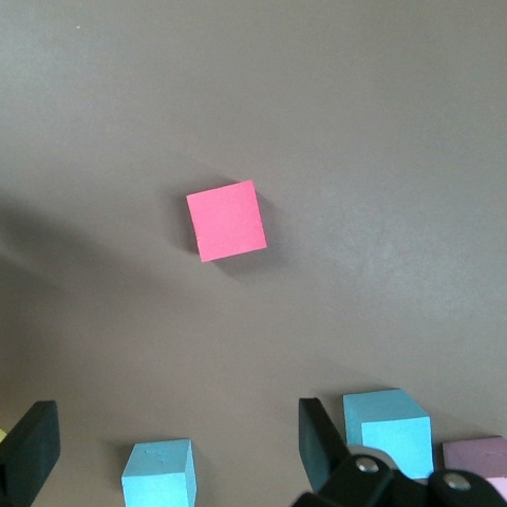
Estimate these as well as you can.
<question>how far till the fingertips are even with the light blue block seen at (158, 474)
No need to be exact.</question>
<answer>8 in.</answer>
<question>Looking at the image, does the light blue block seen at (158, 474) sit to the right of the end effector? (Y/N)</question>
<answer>N.</answer>
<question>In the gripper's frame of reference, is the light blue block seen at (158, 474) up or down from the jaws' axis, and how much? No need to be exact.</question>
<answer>7 in down.</answer>
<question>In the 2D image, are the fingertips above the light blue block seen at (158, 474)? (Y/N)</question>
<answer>Y.</answer>
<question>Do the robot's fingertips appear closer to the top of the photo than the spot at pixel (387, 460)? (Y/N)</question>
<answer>Y.</answer>
